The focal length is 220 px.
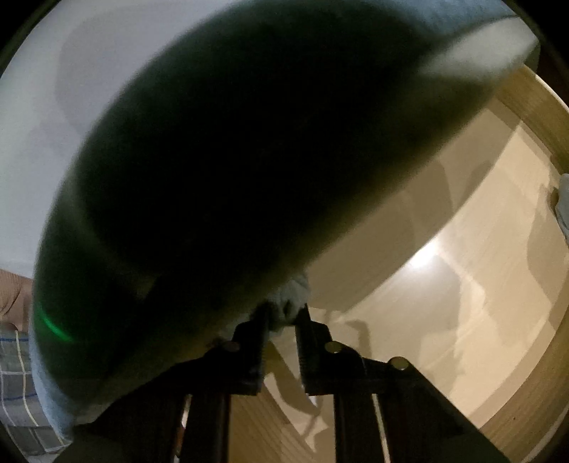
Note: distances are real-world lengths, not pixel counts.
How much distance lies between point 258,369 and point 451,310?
0.412 ft

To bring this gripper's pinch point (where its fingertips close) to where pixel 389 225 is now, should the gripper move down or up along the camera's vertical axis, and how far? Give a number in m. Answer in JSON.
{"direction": "up", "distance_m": 0.048}

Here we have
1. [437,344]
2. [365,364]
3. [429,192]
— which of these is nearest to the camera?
[365,364]

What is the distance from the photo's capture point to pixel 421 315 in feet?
0.38

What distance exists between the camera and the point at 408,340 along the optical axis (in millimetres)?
114

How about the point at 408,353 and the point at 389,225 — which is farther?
the point at 389,225

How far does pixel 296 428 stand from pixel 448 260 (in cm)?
16.4

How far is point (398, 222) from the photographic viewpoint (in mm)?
136

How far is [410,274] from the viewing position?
0.411 feet

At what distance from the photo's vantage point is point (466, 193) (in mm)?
117

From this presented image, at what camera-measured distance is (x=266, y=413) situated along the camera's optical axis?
12.3 cm

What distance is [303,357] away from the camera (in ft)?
0.25

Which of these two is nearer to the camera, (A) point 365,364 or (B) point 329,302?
(A) point 365,364

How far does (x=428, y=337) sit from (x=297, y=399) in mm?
101

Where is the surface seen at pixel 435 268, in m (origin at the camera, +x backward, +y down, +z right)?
(-0.119, 0.016, 0.102)

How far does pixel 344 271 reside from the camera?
0.468 ft

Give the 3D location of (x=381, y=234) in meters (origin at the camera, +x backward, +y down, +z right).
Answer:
(-0.138, -0.006, 0.069)

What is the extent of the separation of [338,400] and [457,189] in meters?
0.16

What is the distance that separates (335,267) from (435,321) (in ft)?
0.26

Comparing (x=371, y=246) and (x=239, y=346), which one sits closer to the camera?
(x=239, y=346)

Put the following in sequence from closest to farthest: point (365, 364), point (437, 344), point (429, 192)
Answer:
1. point (365, 364)
2. point (437, 344)
3. point (429, 192)

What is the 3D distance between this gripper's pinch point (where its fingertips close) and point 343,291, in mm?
43

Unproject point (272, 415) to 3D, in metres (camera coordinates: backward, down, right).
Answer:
(-0.123, 0.123, -0.006)

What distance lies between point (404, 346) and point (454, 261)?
66 mm

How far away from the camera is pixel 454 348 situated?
0.10m

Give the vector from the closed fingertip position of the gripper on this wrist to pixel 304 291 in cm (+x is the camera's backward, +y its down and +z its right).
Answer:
(1.3, -0.9, 1.3)
